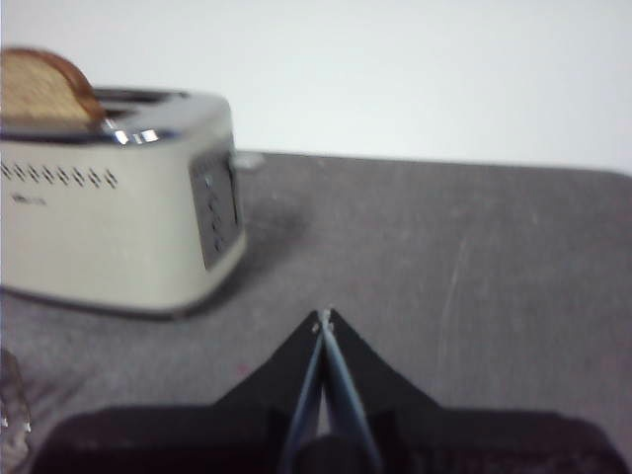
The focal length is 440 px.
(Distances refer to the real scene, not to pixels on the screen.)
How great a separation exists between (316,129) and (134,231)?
0.494m

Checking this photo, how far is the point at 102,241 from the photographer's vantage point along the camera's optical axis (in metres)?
0.360

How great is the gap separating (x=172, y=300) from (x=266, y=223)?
0.210 meters

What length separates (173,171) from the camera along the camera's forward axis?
34.1cm

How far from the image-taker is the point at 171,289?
38.3 centimetres

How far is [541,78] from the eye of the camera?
0.678 m

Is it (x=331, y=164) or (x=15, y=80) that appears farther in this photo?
(x=331, y=164)

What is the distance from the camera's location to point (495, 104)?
0.709 m

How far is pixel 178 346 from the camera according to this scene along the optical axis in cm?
38.1

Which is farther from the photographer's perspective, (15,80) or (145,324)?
(145,324)

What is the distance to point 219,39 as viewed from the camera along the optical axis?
0.741 metres

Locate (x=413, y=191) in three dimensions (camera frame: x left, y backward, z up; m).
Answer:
(-0.133, -0.661, 0.066)

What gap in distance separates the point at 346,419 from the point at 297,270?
0.389 metres

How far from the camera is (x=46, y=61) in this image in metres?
0.331

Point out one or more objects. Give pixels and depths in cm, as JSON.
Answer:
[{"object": "toaster", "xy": [109, 203], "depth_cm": 34.0}]

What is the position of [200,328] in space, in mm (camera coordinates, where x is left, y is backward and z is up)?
(110, -400, -83)

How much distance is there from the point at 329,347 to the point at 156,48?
2.622ft

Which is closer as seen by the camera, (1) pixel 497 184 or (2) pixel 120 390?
(2) pixel 120 390
